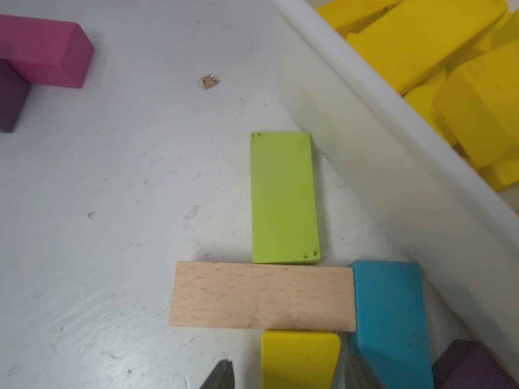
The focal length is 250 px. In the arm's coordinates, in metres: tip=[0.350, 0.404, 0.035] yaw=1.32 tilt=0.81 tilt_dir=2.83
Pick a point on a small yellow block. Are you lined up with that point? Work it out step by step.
Small yellow block: at (300, 368)
Going straight down, the gripper lands at: (284, 371)
Offset right in the picture ≈ 0.006 m
Offset up in the picture ≈ 0.001 m
Picture right, in the arm's axes = (cos(yaw), sin(yaw)) = (cos(1.32), sin(1.32)) = (0.248, 0.969)
Picture up, in the arm's axes = (-sin(yaw), cos(yaw)) = (-0.969, 0.248)
Move = offset right × picture right + offset up × picture up = 0.006 × (0.248, 0.969) + 0.001 × (-0.969, 0.248) = (0.001, 0.006) m
Target = tip + move = (0.350, 0.404) + (0.001, 0.006) = (0.351, 0.410) m
Length of the move = √(0.001² + 0.006²) = 0.006 m
Lined up (within 0.02 m)? 0.006 < 0.02, so yes
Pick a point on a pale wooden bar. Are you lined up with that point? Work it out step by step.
Pale wooden bar: at (261, 296)
Going straight down, the gripper lands at: (284, 371)
Offset right in the picture ≈ -0.008 m
Offset up in the picture ≈ 0.025 m
Picture right, in the arm's axes = (cos(yaw), sin(yaw)) = (cos(1.32), sin(1.32)) = (0.248, 0.969)
Picture up, in the arm's axes = (-sin(yaw), cos(yaw)) = (-0.969, 0.248)
Move = offset right × picture right + offset up × picture up = -0.008 × (0.248, 0.969) + 0.025 × (-0.969, 0.248) = (-0.026, -0.002) m
Target = tip + move = (0.350, 0.404) + (-0.026, -0.002) = (0.324, 0.402) m
Length of the move = √((-0.026)² + (-0.002)²) = 0.026 m
Lined up (within 0.02 m)? 0.026 ≥ 0.02, so no
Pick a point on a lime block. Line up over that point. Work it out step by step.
Lime block: at (284, 198)
Going straight down, the gripper lands at: (284, 371)
Offset right in the picture ≈ 0.001 m
Offset up in the picture ≈ 0.064 m
Picture right, in the arm's axes = (cos(yaw), sin(yaw)) = (cos(1.32), sin(1.32)) = (0.248, 0.969)
Picture up, in the arm's axes = (-sin(yaw), cos(yaw)) = (-0.969, 0.248)
Move = offset right × picture right + offset up × picture up = 0.001 × (0.248, 0.969) + 0.064 × (-0.969, 0.248) = (-0.062, 0.017) m
Target = tip + move = (0.350, 0.404) + (-0.062, 0.017) = (0.288, 0.421) m
Length of the move = √((-0.062)² + 0.017²) = 0.064 m
Lined up already (within 0.02 m)? 0.064 ≥ 0.02, so no
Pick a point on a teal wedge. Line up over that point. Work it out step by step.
Teal wedge: at (390, 315)
Going straight down, the gripper lands at: (284, 371)
Offset right in the picture ≈ 0.041 m
Offset up in the picture ≈ 0.019 m
Picture right, in the arm's axes = (cos(yaw), sin(yaw)) = (cos(1.32), sin(1.32)) = (0.248, 0.969)
Picture up, in the arm's axes = (-sin(yaw), cos(yaw)) = (-0.969, 0.248)
Move = offset right × picture right + offset up × picture up = 0.041 × (0.248, 0.969) + 0.019 × (-0.969, 0.248) = (-0.008, 0.044) m
Target = tip + move = (0.350, 0.404) + (-0.008, 0.044) = (0.342, 0.448) m
Length of the move = √((-0.008)² + 0.044²) = 0.045 m
Lined up already (within 0.02 m)? 0.045 ≥ 0.02, so no
